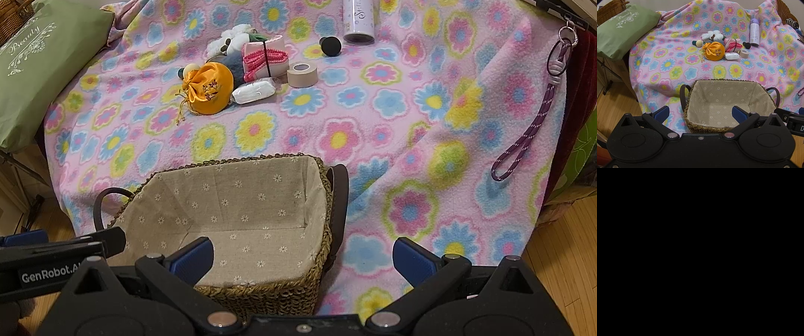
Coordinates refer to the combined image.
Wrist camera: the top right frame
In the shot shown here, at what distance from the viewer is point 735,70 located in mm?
340

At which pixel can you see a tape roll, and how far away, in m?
(743, 54), 0.388 m

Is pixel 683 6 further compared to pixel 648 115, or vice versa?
pixel 683 6

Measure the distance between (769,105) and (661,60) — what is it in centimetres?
43.6

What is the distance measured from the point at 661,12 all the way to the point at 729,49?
56.4cm

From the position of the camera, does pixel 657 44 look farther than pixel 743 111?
Yes

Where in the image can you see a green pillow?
[618,32]

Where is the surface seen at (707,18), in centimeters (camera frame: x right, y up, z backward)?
(4.1, 40.4, -48.7)

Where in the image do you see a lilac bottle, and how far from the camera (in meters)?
[754, 33], 0.454 meters

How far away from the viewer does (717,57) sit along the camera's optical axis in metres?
0.366

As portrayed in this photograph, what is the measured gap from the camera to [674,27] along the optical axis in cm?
53.2

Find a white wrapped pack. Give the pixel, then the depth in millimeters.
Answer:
(732, 56), 364 millimeters

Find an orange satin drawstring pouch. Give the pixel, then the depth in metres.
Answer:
(714, 52), 0.361 metres

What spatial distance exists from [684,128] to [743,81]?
0.814ft

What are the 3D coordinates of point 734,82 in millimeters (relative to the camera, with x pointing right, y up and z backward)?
(113, 6, -313)

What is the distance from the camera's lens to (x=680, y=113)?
301 mm

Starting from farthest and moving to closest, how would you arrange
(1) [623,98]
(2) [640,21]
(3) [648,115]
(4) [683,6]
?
(1) [623,98]
(4) [683,6]
(2) [640,21]
(3) [648,115]

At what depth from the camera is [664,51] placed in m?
0.427

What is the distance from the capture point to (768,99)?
9.17 inches

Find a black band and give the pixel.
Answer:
(736, 44)

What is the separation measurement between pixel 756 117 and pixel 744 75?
0.922 ft

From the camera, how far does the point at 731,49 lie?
38.4 centimetres

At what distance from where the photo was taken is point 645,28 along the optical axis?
16.10 inches
